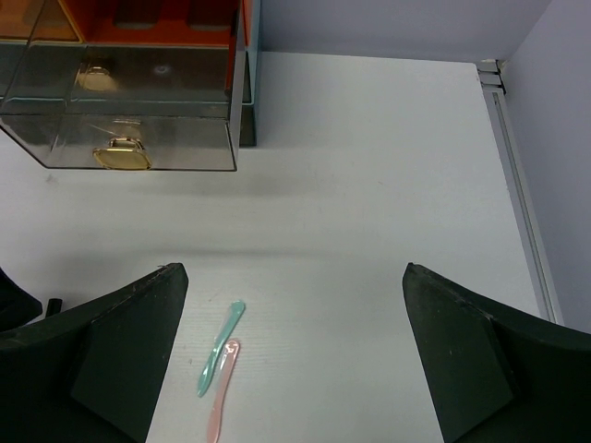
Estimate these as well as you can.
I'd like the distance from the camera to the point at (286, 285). 43 centimeters
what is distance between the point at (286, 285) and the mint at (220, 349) 10 centimeters
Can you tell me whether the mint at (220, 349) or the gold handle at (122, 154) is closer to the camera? The gold handle
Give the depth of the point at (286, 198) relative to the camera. 48 centimeters
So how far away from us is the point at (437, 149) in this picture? 52 centimeters
